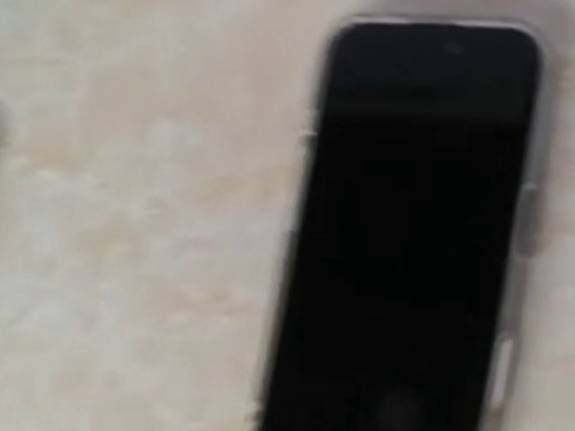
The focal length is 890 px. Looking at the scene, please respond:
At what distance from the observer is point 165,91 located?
323 mm

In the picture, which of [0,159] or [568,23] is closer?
[568,23]

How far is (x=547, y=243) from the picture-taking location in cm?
24.1

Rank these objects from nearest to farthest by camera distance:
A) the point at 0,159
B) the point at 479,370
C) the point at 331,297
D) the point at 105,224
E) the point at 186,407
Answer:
1. the point at 479,370
2. the point at 331,297
3. the point at 186,407
4. the point at 105,224
5. the point at 0,159

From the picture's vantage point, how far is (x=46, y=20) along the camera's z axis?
1.195 feet

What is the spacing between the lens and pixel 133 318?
1.028ft

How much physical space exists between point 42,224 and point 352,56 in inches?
5.78

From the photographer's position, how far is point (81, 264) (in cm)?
33.0

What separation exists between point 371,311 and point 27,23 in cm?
20.9

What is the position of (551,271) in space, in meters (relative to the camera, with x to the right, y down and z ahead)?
(0.073, 0.016, 0.239)

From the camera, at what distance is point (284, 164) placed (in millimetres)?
291

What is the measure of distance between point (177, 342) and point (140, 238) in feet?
0.135

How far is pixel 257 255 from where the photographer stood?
0.290 meters

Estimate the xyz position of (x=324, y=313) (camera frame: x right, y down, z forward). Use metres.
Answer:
(0.011, 0.029, 0.263)

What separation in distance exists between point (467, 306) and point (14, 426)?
190 mm

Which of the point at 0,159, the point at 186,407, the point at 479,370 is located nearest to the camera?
the point at 479,370

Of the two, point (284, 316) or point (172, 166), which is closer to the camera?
point (284, 316)

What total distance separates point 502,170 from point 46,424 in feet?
0.641

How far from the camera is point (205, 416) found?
11.46 inches

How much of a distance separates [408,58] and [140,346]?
13.6 centimetres

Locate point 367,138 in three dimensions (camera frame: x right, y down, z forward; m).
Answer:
(0.024, -0.023, 0.264)

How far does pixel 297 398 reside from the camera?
263 mm
